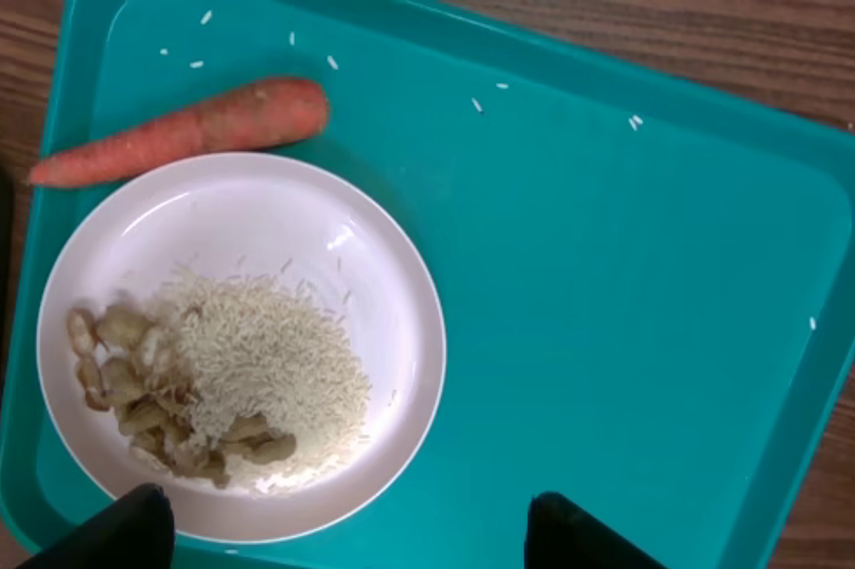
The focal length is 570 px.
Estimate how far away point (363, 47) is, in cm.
25.6
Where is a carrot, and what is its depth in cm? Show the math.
Location: (270, 113)
Endpoints: (34, 167), (326, 99)
Apparent size = sqrt((326 - 34)^2 + (167 - 99)^2) = 300 px
True size: about 12.3 cm
Distance = focal length * true size / apparent size = 570 * 12.3 / 300 = 23.4 cm
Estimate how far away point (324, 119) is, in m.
0.24
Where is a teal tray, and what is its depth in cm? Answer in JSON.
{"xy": [641, 251], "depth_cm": 28.8}
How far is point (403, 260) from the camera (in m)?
0.26
